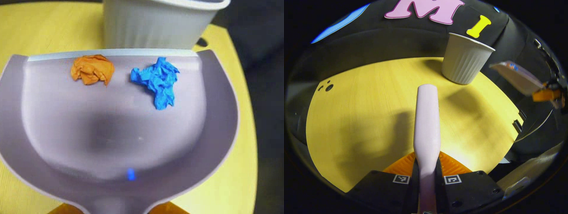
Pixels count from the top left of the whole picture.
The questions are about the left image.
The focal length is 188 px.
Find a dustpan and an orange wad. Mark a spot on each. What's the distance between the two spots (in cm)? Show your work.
Dustpan: at (116, 129), depth ≈ 17.3 cm
Orange wad: at (92, 70), depth ≈ 18.0 cm
Difference across the image ≈ 6.8 cm
Depth difference = 18.0 - 17.3 = 0.7 cm
Straight-line distance = √(difference across the image² + depth difference²) = √(6.8² + 0.7²) = 6.8 cm
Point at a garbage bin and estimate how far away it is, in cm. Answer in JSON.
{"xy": [160, 8], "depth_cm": 19.8}
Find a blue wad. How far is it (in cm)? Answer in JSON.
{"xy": [157, 80], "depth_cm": 17.4}
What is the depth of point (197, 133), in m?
0.161
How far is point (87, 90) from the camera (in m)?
0.184
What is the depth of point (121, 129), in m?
0.172
